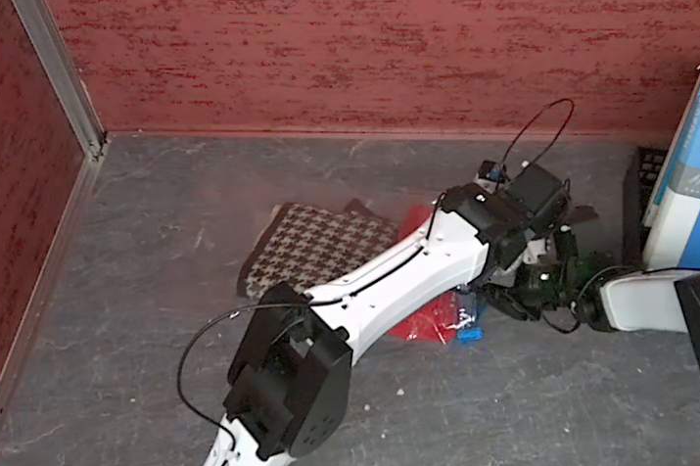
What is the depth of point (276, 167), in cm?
119.2
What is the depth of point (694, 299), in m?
0.592
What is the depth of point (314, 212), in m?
1.072
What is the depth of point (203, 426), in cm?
90.9
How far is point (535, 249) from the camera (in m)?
0.978
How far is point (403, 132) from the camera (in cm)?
126.1
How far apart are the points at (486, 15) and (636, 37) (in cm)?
24.3
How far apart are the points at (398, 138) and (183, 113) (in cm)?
37.7
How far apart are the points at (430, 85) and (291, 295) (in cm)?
65.8
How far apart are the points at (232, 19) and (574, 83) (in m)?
0.554
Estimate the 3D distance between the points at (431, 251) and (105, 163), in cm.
77.8
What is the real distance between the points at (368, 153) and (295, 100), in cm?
15.3
